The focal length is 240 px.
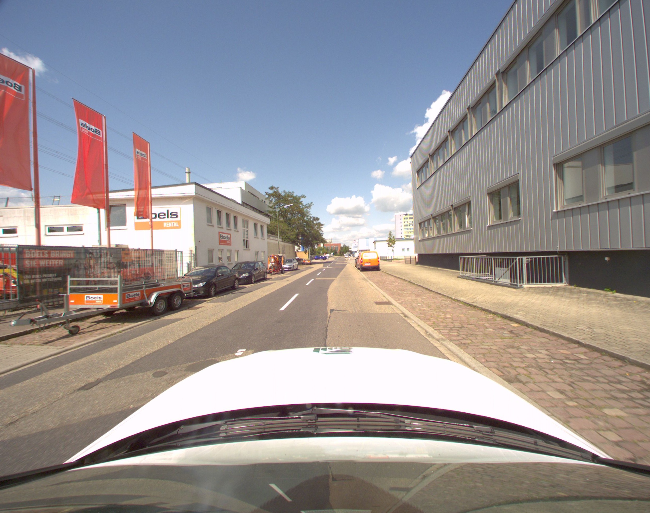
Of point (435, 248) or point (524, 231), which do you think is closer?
point (524, 231)

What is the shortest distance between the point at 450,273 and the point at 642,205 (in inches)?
358

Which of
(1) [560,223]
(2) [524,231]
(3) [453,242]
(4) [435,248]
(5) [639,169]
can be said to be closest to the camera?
(5) [639,169]

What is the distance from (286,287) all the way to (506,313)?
960cm

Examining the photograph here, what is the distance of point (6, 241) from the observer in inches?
631

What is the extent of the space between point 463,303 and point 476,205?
312 inches

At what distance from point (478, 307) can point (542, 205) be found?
5137 millimetres

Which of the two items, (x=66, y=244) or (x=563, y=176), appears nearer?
(x=563, y=176)

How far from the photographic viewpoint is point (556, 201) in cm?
806

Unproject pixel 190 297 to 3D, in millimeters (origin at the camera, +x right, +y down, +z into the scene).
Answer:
(-5119, 1550, 8965)

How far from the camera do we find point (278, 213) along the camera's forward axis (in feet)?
156

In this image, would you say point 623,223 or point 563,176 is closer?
point 623,223

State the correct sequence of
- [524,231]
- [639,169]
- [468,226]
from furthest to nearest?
[468,226], [524,231], [639,169]

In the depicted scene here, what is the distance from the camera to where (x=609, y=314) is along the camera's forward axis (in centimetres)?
499

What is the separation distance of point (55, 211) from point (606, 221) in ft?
89.4

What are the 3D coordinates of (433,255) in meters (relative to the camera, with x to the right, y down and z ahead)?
(8.67, 0.05, 20.37)

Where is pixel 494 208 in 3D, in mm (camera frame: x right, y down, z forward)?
(7891, -2210, 11666)

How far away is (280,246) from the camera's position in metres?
37.5

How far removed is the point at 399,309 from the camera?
23.9 ft

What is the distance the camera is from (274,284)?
588 inches

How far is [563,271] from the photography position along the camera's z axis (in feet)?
26.4

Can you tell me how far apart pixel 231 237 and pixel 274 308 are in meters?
14.9

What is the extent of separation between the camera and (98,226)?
15876 mm
